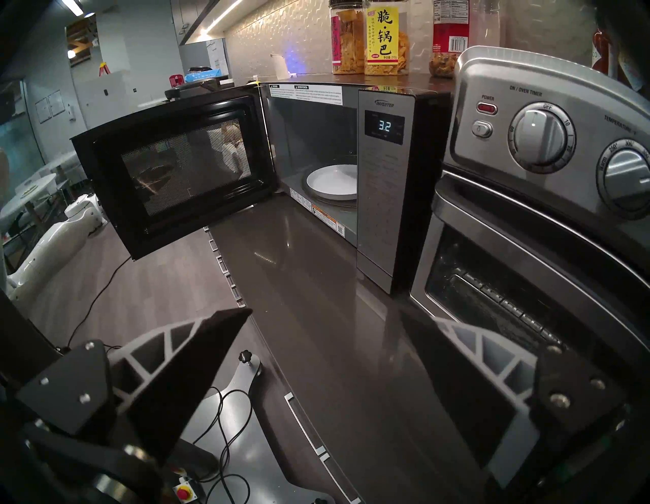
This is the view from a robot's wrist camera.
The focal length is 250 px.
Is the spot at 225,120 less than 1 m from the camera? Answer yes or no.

Yes.

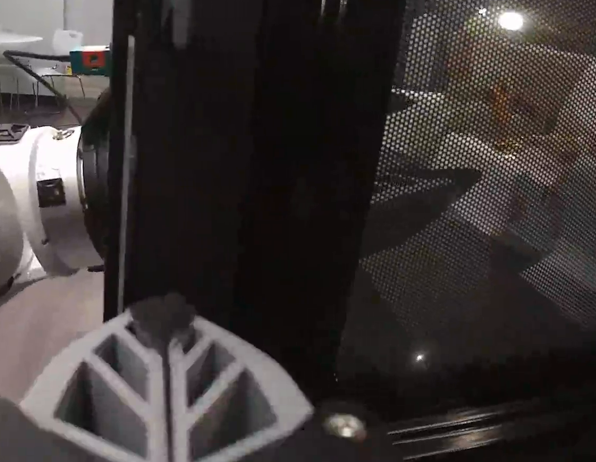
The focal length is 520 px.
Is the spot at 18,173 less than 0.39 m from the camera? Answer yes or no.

Yes.

